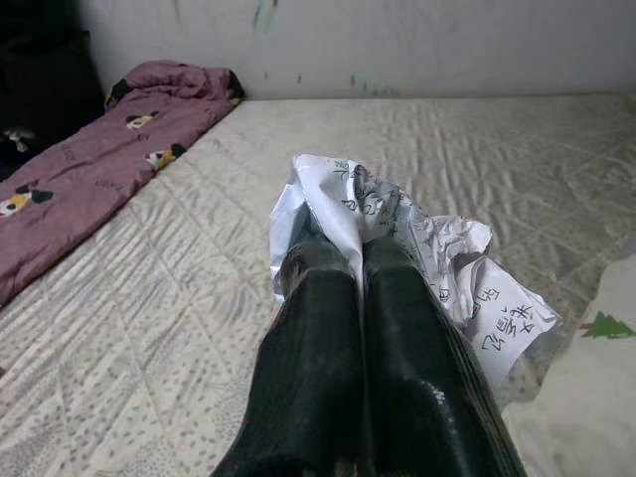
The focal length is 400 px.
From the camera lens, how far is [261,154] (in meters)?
1.04

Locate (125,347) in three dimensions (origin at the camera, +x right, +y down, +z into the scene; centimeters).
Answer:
(-27.3, 15.9, 57.2)

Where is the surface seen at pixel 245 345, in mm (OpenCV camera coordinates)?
(-99, 151, 555)

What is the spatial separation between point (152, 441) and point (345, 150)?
0.76 meters

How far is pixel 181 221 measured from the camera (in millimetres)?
826

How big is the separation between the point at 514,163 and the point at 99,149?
105.4 centimetres

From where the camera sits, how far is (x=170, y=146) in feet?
3.54

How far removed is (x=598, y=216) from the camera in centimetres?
72.8

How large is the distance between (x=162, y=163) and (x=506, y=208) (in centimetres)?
81.2

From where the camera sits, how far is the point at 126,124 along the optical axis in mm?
1234

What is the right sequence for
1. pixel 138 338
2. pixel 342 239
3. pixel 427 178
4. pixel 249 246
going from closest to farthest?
pixel 342 239, pixel 138 338, pixel 249 246, pixel 427 178

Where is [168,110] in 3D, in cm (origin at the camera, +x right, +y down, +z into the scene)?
(-47.7, -39.5, 128.5)

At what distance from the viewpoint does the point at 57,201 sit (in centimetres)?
91.3

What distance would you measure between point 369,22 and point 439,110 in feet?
1.14

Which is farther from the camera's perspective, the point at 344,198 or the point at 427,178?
the point at 427,178

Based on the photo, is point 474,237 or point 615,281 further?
point 615,281

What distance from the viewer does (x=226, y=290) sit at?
64.7cm

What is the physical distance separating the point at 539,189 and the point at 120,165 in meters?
0.96

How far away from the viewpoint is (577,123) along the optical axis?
3.394 feet

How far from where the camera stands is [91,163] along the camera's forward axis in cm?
104.3

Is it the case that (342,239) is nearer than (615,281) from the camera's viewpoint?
Yes

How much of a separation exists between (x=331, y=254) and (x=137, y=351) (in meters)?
0.57

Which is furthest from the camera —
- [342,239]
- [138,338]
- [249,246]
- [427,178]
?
[427,178]
